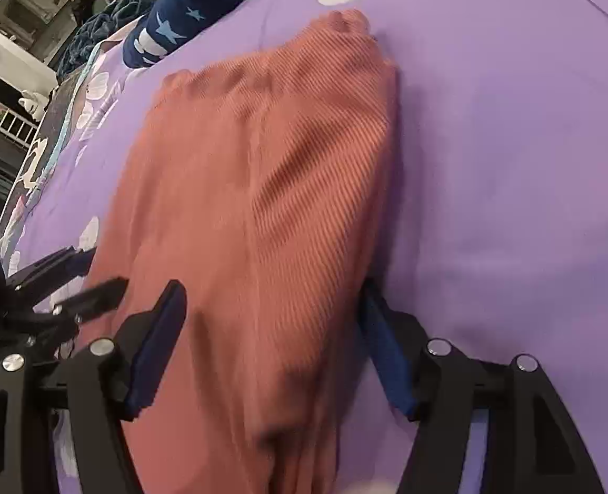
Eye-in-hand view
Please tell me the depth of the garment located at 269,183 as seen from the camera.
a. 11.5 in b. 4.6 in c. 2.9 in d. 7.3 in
b
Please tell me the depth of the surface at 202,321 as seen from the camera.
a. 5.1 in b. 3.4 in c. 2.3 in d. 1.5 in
a
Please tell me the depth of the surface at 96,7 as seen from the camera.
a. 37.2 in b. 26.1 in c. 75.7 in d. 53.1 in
a
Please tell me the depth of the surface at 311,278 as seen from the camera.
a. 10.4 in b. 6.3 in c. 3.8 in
c
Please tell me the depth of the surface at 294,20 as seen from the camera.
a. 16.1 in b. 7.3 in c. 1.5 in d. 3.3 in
b
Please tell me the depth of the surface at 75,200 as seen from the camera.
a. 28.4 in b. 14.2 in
b
